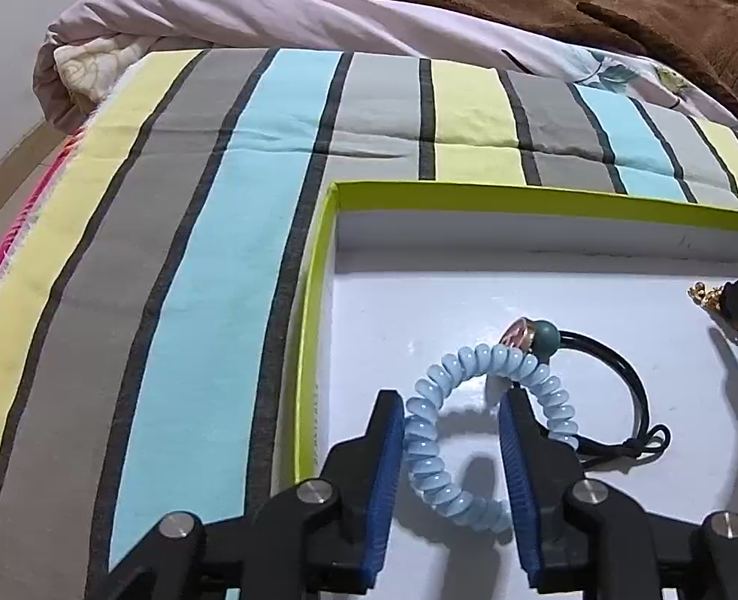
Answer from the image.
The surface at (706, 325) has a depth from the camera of 162 mm.
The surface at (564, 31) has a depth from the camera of 444 mm.
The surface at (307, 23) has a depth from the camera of 402 mm.
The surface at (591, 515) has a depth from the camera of 66 mm.
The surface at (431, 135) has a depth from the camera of 223 mm.
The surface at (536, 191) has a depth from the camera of 160 mm.
